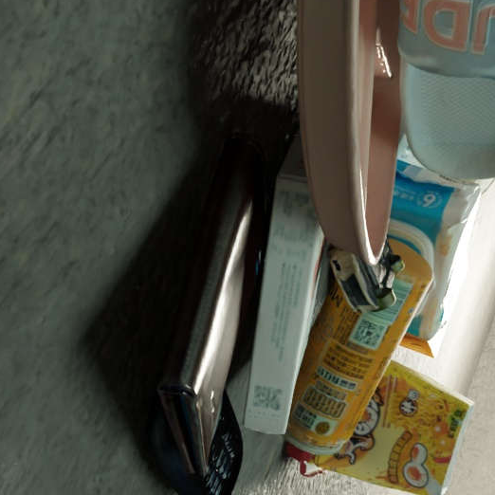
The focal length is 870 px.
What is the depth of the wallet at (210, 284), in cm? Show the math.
Endpoints: (253, 139), (178, 450)
Real size ≈ 14.0 cm
Size in pixels = √((253 - 178)² + (450 - 139)²) = 320 px
Distance = focal length × real size / size in pixels = 870 × 14.0 / 320 = 38.1 cm
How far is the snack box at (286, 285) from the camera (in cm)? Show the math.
Endpoints: (300, 138), (259, 432)
Real size ≈ 16.4 cm
Size in pixels = √((300 - 259)² + (432 - 138)²) = 297 px
Distance = focal length × real size / size in pixels = 870 × 16.4 / 297 = 48.0 cm
